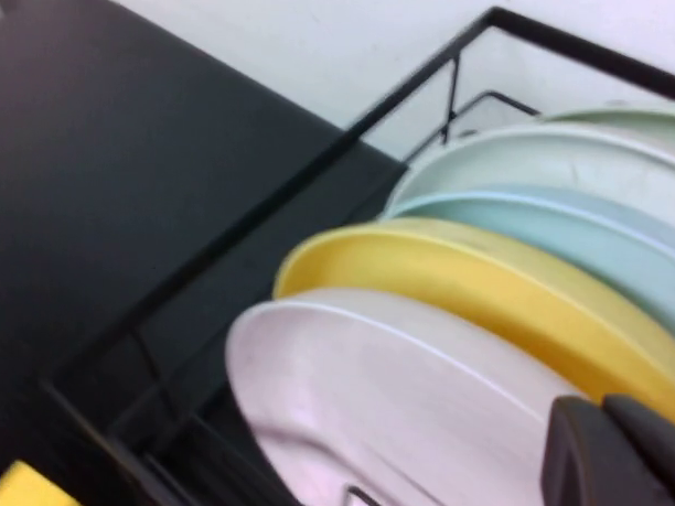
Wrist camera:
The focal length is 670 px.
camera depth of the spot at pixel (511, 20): 38 cm.
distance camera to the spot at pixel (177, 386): 37 cm.
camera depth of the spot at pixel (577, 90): 41 cm.
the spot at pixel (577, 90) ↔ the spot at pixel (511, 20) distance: 7 cm.
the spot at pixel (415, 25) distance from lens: 45 cm.
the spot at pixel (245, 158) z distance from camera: 48 cm.
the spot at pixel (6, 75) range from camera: 54 cm.
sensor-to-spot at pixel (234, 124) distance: 50 cm.
